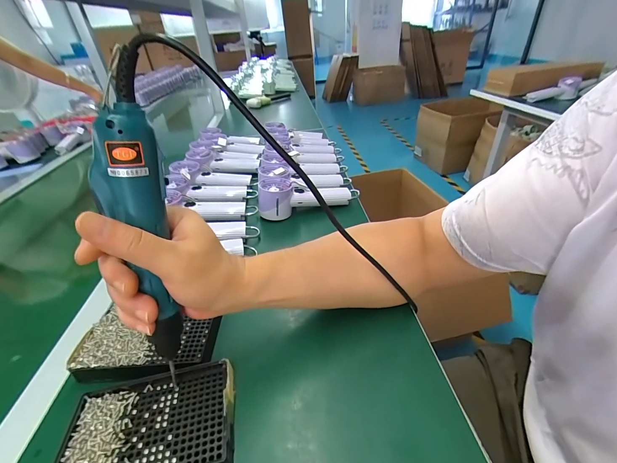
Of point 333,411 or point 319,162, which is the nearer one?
point 333,411

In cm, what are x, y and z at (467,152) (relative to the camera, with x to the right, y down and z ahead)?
(132.2, -66.0, 242.2)

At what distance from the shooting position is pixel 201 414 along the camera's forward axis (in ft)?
0.863

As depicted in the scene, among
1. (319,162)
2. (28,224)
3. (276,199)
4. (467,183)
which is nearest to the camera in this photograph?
(276,199)

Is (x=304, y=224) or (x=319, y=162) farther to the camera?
(x=319, y=162)

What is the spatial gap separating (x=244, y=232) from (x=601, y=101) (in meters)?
0.433

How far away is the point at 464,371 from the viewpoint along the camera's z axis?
0.452 meters

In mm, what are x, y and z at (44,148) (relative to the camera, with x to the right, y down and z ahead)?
(-939, -296, 1036)

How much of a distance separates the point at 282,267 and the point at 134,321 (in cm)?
12.5

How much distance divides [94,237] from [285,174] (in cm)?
43.8

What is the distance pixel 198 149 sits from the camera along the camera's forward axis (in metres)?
0.749

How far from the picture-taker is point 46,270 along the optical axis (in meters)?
1.275

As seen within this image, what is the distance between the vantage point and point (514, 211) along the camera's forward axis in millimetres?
248

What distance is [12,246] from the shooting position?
1.130 metres

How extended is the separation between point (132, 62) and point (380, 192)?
5.040ft

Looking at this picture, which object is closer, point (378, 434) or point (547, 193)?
point (547, 193)

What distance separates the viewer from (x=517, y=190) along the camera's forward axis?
25.0cm

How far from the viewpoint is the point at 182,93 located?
226.2 centimetres

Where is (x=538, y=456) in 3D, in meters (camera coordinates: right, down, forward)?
(0.242, 0.237, 0.306)

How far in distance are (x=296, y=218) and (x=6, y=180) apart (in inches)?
40.07

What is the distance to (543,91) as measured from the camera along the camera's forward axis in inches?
42.18

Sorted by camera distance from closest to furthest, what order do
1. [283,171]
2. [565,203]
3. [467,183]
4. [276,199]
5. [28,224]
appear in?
[565,203] → [276,199] → [283,171] → [28,224] → [467,183]
